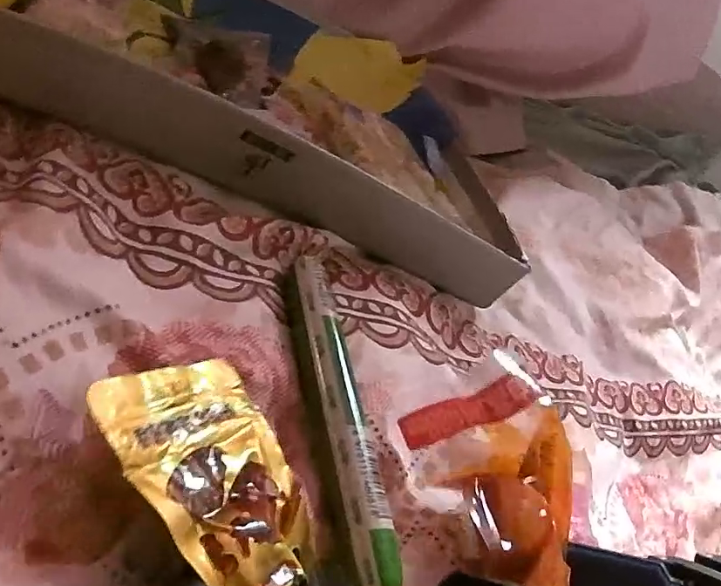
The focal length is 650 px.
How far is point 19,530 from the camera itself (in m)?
0.126

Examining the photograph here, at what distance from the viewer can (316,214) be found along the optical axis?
0.279 meters

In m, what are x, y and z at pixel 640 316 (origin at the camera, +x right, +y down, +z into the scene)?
(0.215, 0.010, 0.464)

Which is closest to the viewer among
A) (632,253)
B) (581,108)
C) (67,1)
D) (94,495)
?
(94,495)

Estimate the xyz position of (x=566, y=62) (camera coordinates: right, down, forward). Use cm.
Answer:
(18.2, -20.5, 52.1)

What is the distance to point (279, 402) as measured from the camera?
0.209 metres

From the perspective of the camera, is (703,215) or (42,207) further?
(703,215)

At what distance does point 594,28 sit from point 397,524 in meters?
0.463

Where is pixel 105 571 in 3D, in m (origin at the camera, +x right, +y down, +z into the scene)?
(-0.060, 0.065, 0.134)

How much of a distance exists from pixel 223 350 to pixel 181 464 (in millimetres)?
74

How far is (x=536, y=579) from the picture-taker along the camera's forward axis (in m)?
0.189

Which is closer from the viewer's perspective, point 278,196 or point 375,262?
point 278,196

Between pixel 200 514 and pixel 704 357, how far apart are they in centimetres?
54.9

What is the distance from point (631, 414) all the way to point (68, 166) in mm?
364

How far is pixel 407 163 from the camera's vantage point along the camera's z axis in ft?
1.171

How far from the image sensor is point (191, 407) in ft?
0.483

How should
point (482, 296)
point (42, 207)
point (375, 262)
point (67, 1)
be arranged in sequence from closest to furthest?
point (42, 207)
point (67, 1)
point (375, 262)
point (482, 296)

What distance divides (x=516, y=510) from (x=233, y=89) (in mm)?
208

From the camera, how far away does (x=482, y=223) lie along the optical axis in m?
0.382

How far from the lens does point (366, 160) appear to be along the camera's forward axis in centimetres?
32.3

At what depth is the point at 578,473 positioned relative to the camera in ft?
0.992

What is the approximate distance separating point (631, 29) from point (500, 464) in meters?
0.448

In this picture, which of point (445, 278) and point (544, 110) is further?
point (544, 110)
